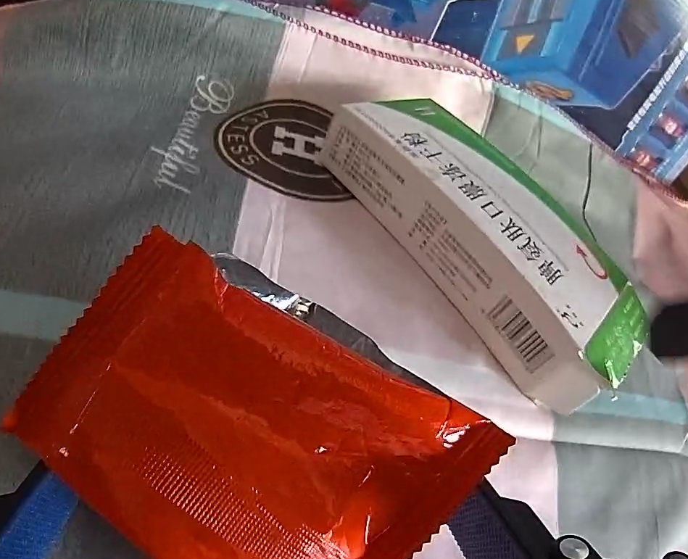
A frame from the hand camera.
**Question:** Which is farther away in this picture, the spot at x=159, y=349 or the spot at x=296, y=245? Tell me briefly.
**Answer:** I'd go with the spot at x=296, y=245.

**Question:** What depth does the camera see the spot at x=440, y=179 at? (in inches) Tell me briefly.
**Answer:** Estimated at 6.8 inches.

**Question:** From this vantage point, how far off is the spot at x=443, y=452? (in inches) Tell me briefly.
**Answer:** Somewhere near 3.7 inches.

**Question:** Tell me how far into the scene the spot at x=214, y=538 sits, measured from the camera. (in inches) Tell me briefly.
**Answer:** It's roughly 2.9 inches from the lens.

